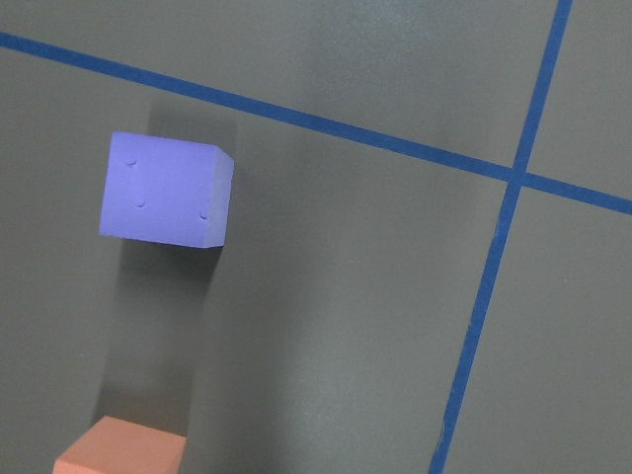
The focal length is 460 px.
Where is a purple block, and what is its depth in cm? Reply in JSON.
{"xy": [168, 187], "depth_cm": 26.3}
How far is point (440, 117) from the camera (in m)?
0.324
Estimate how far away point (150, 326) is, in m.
0.324
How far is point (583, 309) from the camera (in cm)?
32.8
